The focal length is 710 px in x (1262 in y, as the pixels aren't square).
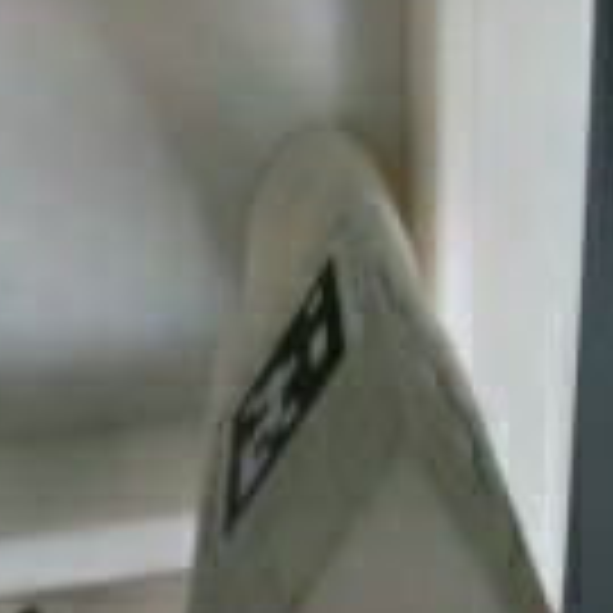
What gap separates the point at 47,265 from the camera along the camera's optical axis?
148 mm

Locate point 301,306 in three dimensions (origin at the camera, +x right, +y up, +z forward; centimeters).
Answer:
(-0.1, 0.0, 10.0)

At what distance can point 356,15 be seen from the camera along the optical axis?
0.14 m

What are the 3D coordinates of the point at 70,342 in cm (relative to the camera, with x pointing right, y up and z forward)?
(-5.0, -0.4, 15.1)

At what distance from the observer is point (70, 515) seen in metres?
0.14

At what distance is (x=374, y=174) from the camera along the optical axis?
0.462 feet

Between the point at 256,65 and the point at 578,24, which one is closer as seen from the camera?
the point at 578,24

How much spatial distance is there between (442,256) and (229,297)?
4.7 cm

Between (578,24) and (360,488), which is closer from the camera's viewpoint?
(360,488)

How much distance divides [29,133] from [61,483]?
0.130 feet

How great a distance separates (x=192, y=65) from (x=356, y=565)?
9.3 cm

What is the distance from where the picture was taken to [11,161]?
0.14m

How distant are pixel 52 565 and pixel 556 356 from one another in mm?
96

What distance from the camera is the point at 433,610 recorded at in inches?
2.54

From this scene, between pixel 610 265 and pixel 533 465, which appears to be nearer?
pixel 533 465

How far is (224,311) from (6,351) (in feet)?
0.15

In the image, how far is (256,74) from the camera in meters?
0.14

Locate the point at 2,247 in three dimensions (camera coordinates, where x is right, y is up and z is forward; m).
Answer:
(-0.062, 0.007, 0.147)

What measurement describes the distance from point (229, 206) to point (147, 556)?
1.69 inches

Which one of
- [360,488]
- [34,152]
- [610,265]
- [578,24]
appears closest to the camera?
[360,488]

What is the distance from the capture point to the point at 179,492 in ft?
0.45

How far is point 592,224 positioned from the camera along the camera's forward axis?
0.16 meters

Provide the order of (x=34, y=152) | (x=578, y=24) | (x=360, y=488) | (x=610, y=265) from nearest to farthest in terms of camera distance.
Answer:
1. (x=360, y=488)
2. (x=578, y=24)
3. (x=34, y=152)
4. (x=610, y=265)
